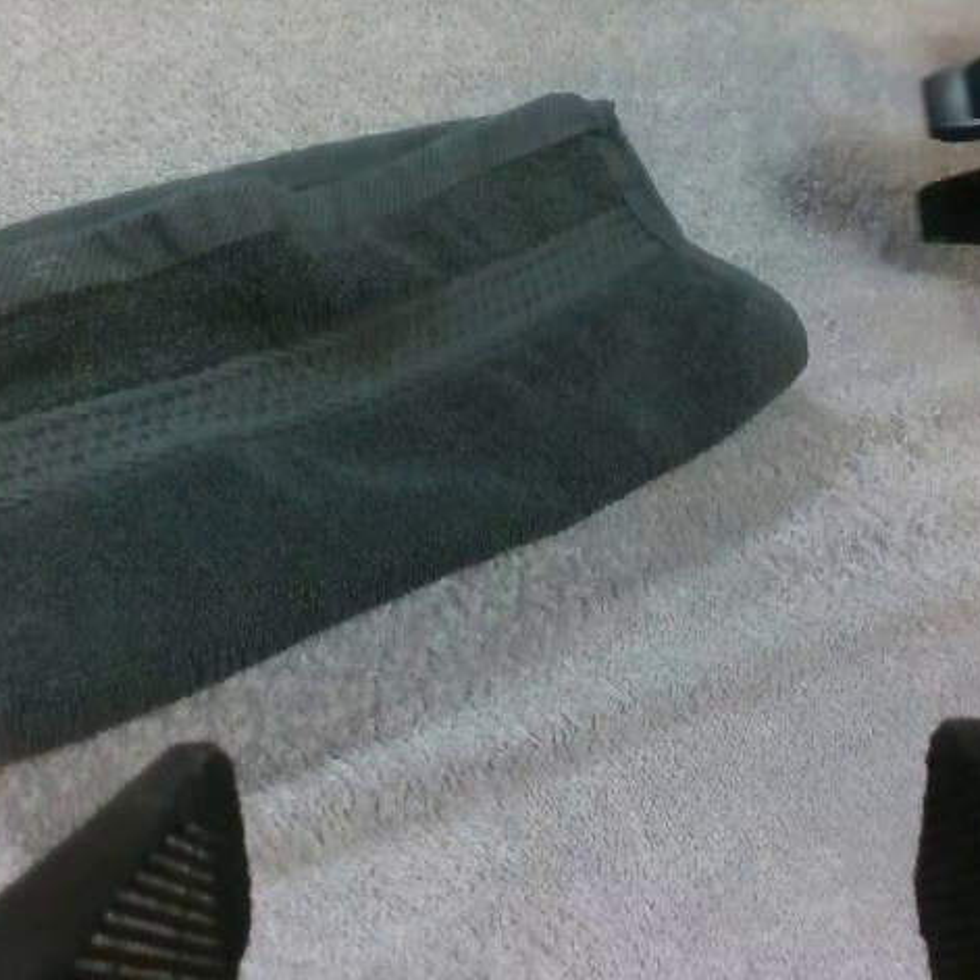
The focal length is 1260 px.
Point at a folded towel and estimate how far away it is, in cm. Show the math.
Location: (300, 377)
Opposite edges: (222, 172), (401, 596)
Apparent span = sqrt((401 - 222)^2 + (596 - 172)^2) = 460 px
Physical span: about 14.4 cm
Depth = focal length * physical span / apparent span = 1260 * 14.4 / 460 = 39.4 cm
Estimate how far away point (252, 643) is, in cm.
33.6
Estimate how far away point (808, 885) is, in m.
0.380
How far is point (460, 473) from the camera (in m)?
0.384
